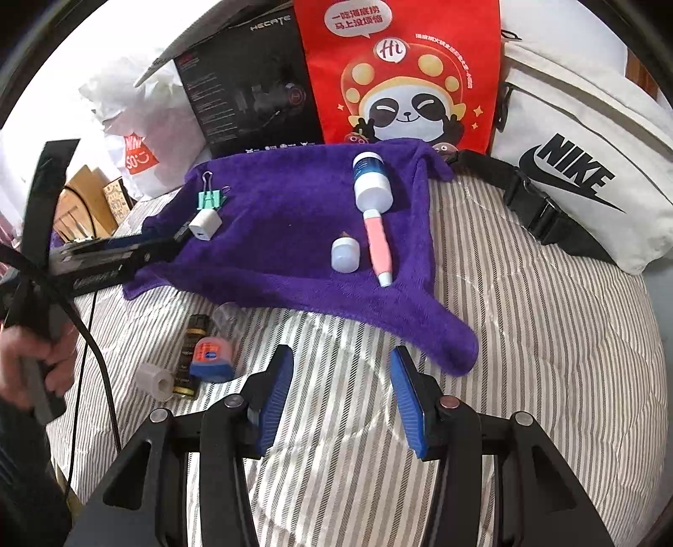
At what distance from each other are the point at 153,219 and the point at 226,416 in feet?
1.055

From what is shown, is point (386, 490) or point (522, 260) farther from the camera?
point (522, 260)

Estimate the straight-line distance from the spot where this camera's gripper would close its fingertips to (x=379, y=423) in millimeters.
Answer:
65

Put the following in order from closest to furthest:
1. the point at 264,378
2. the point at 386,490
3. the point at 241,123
1. the point at 264,378
2. the point at 386,490
3. the point at 241,123

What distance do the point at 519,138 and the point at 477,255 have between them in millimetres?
173

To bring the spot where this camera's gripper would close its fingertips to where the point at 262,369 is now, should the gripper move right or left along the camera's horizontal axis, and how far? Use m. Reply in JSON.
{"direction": "left", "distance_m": 0.063}

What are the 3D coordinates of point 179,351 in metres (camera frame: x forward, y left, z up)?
(0.206, 0.155, -0.062)

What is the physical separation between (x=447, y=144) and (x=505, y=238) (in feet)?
0.487

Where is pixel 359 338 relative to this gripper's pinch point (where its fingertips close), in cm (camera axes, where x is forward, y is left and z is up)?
(6.0, -1.2, -0.3)

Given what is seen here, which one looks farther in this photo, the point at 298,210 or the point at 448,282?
the point at 298,210

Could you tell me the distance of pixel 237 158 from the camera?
0.326m

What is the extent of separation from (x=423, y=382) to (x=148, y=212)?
522 millimetres

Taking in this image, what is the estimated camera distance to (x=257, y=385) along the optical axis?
0.086 m

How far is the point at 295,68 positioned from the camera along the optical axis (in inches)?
9.47

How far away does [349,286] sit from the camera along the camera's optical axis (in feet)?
0.564

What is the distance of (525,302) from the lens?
181 mm

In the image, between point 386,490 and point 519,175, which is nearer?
point 386,490

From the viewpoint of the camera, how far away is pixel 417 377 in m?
0.092

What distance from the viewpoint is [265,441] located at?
0.224ft

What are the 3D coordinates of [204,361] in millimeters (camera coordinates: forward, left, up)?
(176, 108, -59)

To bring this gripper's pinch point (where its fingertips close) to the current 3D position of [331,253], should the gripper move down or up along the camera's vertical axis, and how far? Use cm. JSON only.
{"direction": "up", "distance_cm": 6.7}

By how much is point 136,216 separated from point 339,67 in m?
0.456

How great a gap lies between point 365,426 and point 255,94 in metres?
0.408

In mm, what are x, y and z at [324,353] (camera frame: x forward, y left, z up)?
(188, 13, -50)

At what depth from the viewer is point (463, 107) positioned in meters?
0.231

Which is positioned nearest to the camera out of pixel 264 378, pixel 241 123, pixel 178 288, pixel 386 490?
pixel 264 378

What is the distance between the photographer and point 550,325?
0.540 feet
